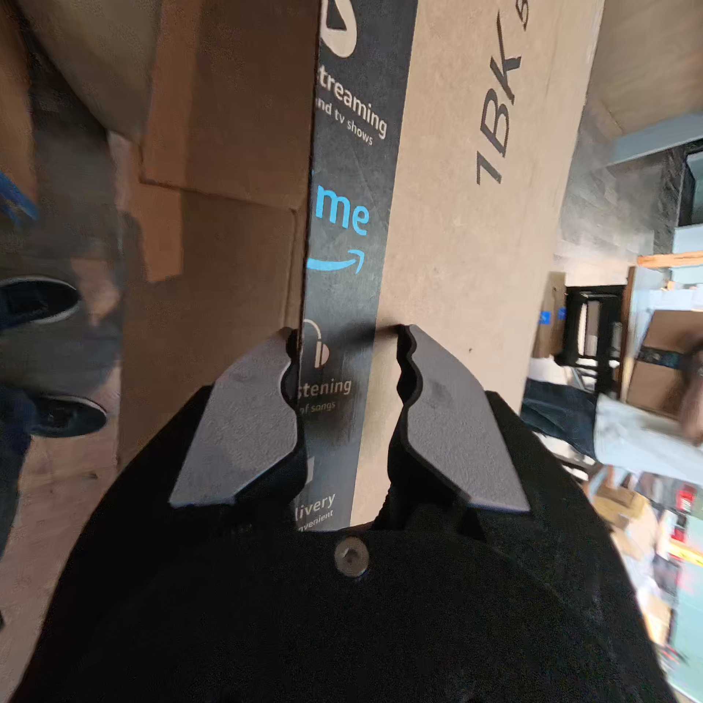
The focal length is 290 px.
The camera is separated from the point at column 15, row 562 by 86.2 centimeters.
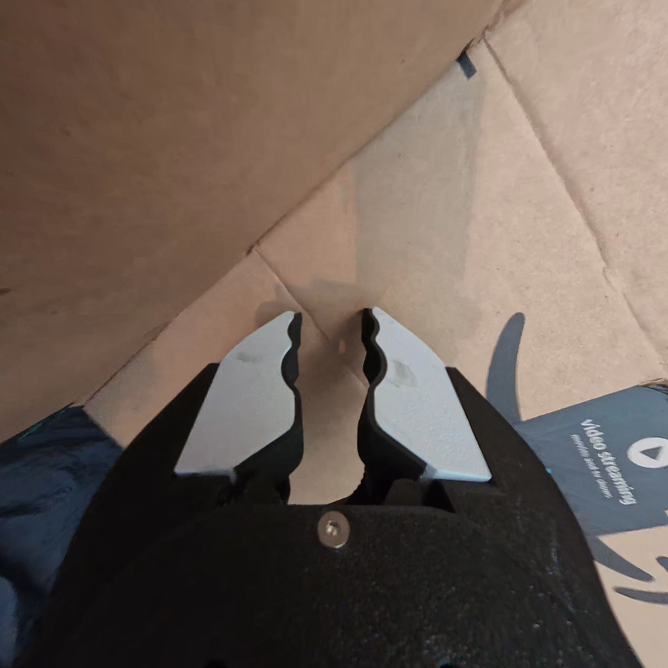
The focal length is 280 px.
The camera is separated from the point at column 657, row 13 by 8.9 centimeters.
